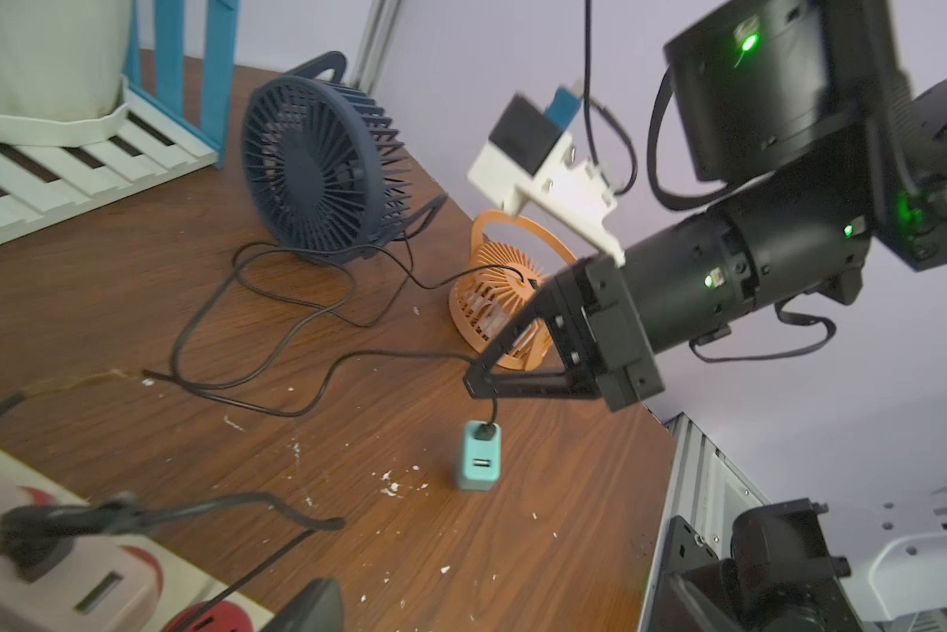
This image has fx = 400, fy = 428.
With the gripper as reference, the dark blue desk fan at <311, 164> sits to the left.
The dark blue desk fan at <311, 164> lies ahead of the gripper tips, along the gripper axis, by 288 mm.
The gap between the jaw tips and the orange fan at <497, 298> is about 324 mm.
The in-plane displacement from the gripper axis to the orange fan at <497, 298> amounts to 1 mm to the right and 40 mm down.
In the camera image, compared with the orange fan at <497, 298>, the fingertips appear lower.
